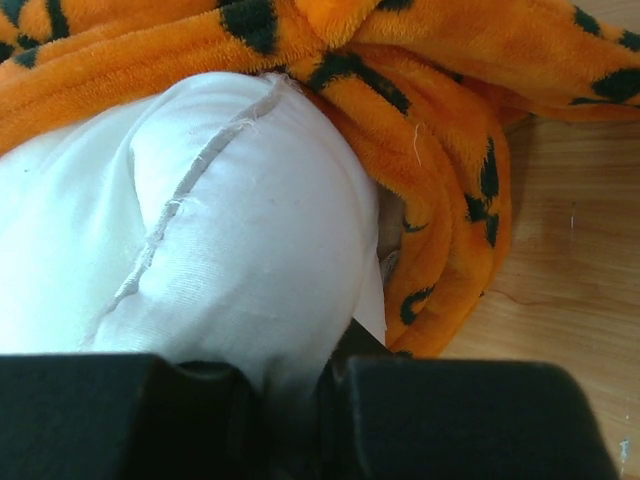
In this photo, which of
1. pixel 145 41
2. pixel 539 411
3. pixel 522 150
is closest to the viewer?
pixel 539 411

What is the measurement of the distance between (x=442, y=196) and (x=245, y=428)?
10.1 centimetres

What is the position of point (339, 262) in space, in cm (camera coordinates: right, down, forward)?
(0.5, 0.5, 8.4)

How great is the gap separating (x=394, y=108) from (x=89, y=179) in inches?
3.73

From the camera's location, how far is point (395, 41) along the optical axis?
11.9cm

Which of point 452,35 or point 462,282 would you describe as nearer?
point 452,35

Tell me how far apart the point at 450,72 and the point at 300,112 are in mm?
70

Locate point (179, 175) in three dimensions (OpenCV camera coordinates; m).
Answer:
(-0.030, -0.014, 0.085)

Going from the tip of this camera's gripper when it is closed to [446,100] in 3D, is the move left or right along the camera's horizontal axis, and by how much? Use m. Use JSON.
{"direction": "right", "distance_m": 0.052}

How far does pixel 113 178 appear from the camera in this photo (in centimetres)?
10.7

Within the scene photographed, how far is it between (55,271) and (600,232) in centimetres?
25.4

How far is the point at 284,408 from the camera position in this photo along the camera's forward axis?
0.246 feet

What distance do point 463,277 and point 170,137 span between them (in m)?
0.13

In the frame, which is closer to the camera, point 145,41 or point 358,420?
point 358,420

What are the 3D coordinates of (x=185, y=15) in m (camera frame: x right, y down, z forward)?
(-0.041, -0.070, 0.121)

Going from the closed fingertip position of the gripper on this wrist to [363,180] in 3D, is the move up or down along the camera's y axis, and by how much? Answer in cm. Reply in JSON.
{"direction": "up", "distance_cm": 3.6}

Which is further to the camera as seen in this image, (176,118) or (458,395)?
(176,118)

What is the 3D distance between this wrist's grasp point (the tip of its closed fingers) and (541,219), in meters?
0.17

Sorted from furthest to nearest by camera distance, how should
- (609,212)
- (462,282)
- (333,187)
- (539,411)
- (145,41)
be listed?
(609,212) → (462,282) → (145,41) → (333,187) → (539,411)

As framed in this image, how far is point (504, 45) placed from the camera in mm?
126

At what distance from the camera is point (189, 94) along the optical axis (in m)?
0.11

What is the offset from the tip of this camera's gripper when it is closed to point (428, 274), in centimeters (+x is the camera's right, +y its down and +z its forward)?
(5.0, -0.5, 0.3)

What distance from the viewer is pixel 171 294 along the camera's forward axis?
0.07 meters

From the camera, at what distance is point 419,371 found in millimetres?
33

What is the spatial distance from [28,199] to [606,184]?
0.26m

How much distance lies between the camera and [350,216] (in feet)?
0.30

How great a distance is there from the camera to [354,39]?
0.12m
